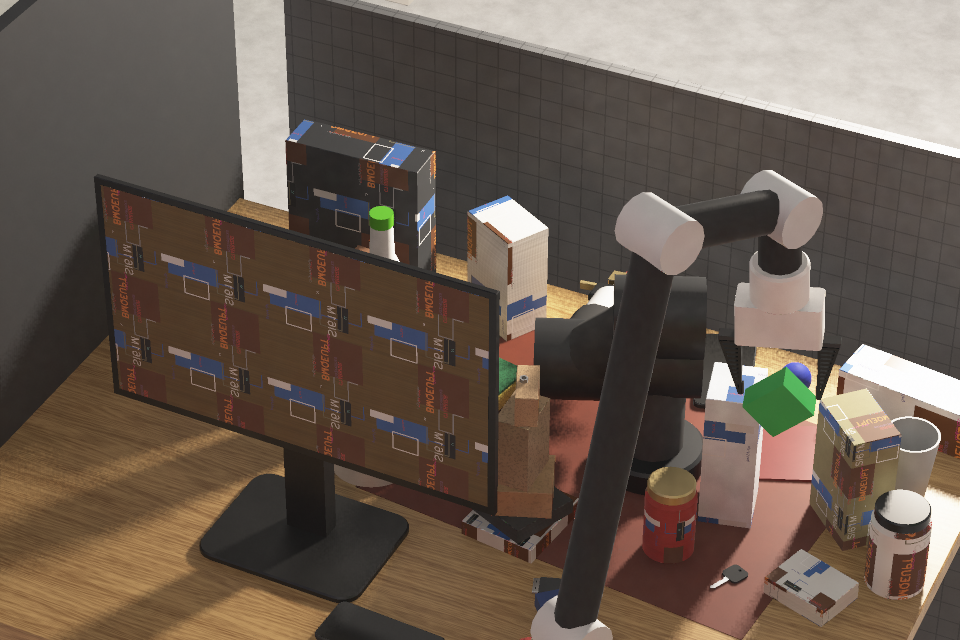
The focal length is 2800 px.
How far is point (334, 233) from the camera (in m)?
3.689
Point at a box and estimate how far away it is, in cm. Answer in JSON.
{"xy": [811, 587], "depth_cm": 332.2}
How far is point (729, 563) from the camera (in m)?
3.394
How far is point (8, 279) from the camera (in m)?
3.471
